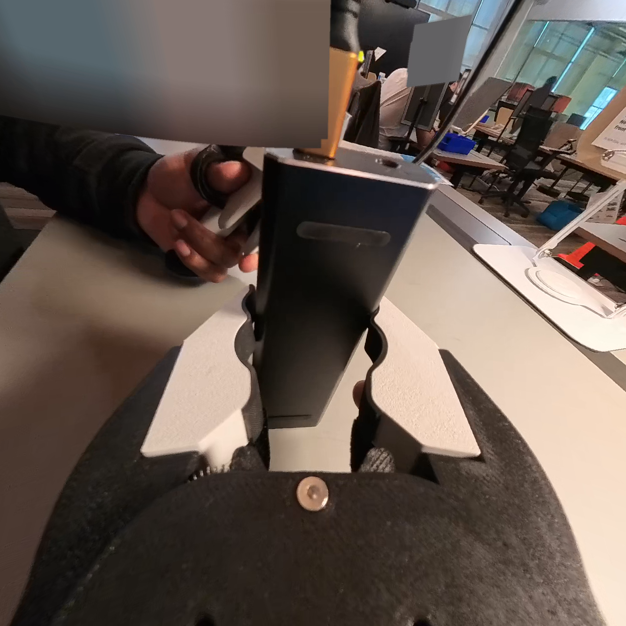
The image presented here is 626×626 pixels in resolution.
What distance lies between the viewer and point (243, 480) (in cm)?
5.2

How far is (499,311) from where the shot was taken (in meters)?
0.333

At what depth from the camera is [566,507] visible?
181 millimetres

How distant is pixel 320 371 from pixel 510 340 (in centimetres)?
27.8

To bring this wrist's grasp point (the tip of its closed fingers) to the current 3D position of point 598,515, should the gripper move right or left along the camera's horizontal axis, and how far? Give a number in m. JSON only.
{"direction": "right", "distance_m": 0.199}

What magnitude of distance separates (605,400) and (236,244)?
1.264 feet

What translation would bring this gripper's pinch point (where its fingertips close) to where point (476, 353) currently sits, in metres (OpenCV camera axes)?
(0.170, 0.055, 0.117)

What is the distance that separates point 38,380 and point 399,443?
0.751 feet

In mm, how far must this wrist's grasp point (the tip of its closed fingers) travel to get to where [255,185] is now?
74

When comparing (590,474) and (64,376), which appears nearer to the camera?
(64,376)

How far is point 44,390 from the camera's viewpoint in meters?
0.169

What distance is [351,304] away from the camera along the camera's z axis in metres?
0.101

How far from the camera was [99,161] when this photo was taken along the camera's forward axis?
0.244 meters

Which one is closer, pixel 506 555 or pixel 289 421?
pixel 506 555

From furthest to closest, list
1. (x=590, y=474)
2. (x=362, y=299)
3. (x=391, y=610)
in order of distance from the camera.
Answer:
(x=590, y=474) → (x=362, y=299) → (x=391, y=610)

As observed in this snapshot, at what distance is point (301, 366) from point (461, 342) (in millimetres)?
227

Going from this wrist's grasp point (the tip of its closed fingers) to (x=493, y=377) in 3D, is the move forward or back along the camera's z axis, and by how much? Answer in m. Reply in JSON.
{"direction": "forward", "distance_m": 0.099}

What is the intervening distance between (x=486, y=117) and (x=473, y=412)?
18.936 ft

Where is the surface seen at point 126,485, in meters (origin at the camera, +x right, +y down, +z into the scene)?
(-0.039, 0.036, 0.055)

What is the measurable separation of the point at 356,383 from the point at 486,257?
1.156 feet

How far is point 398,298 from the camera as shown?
312 millimetres

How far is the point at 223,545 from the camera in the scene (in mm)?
44

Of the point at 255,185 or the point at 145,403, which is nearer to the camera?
the point at 145,403

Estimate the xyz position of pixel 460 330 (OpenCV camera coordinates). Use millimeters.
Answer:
(164, 19, 292)

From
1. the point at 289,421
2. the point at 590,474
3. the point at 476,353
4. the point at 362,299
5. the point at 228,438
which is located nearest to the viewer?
the point at 228,438

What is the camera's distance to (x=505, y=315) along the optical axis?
32.9 cm

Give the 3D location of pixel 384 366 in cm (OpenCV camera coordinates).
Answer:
(2.3, 1.8, 8.6)
